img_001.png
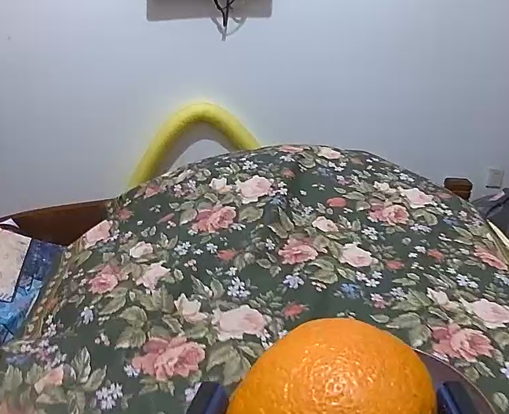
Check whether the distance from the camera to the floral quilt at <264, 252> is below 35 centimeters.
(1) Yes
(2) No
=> 2
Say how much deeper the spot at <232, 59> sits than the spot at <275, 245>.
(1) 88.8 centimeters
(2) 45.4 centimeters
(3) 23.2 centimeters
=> 1
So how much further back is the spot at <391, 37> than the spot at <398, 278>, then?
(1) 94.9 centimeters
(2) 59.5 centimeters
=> 1
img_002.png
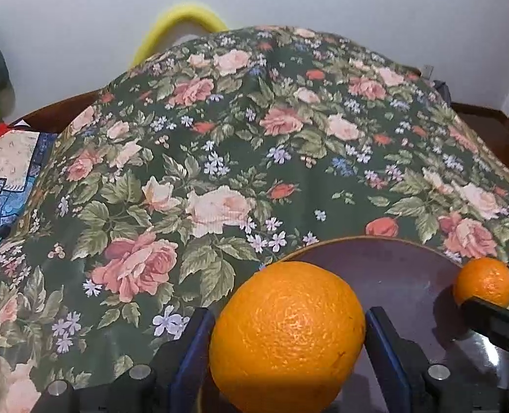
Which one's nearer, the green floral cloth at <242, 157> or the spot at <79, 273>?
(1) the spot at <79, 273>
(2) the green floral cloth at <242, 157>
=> 1
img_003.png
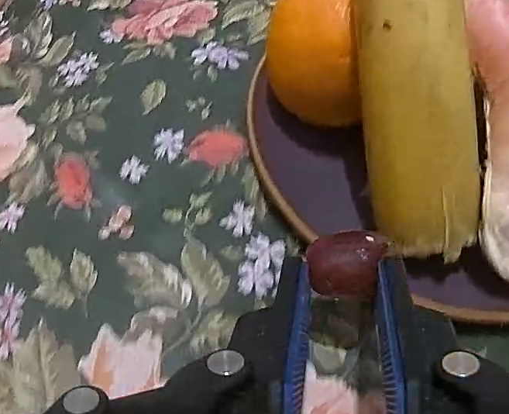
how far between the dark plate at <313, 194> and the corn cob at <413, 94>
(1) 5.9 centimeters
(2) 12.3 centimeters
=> 1
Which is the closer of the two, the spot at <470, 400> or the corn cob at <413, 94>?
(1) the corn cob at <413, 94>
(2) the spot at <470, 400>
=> 2
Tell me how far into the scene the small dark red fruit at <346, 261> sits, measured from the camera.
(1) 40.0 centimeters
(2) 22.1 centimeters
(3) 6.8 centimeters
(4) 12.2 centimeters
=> 4
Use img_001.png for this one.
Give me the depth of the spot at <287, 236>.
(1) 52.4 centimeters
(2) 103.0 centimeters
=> 1
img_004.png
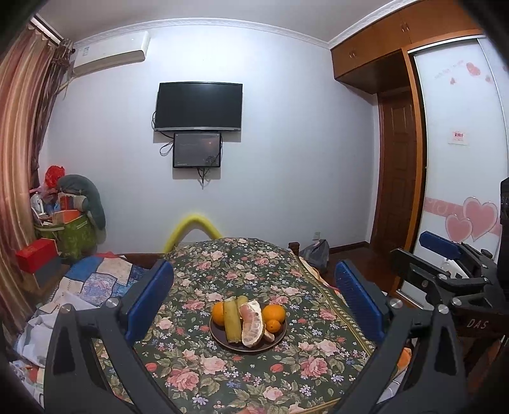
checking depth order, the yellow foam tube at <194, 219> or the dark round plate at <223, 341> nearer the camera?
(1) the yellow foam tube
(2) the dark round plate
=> 2
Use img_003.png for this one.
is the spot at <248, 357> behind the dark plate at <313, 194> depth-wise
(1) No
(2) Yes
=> 1
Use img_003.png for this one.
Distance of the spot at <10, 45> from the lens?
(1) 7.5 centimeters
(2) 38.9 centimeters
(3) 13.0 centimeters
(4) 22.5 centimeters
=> 4
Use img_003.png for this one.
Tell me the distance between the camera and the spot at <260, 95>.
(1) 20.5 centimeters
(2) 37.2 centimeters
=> 1
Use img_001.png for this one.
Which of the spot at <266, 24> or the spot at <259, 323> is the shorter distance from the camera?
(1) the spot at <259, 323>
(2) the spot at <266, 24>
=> 1
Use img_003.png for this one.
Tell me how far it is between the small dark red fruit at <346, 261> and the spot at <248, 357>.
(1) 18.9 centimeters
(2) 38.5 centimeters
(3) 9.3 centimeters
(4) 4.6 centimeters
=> 4
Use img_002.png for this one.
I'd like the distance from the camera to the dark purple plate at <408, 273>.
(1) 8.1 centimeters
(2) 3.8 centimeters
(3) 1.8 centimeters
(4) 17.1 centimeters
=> 4
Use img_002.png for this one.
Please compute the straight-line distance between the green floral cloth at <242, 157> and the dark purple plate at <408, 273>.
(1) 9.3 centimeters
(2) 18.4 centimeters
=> 2
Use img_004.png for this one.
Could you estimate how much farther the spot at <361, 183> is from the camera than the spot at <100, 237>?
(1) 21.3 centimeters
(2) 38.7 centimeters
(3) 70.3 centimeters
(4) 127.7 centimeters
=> 3
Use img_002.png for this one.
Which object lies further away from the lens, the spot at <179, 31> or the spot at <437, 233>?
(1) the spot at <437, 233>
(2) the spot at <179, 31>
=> 2
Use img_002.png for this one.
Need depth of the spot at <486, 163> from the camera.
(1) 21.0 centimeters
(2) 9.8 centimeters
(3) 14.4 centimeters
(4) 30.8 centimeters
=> 4
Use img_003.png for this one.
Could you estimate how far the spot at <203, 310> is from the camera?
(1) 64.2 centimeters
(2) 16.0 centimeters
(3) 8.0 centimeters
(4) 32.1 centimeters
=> 2
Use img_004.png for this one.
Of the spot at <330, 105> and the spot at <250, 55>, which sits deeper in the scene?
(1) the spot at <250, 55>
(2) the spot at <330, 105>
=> 2
